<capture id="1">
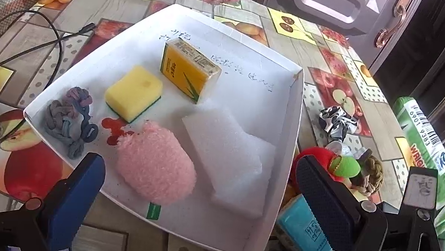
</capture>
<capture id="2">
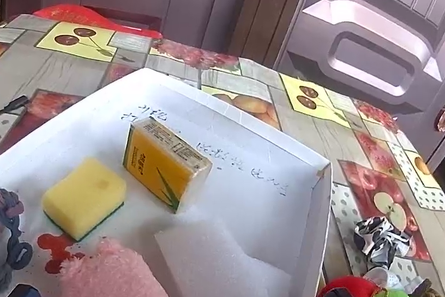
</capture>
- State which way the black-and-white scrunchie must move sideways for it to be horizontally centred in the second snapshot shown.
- left
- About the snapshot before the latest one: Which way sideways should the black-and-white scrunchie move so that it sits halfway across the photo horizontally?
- left
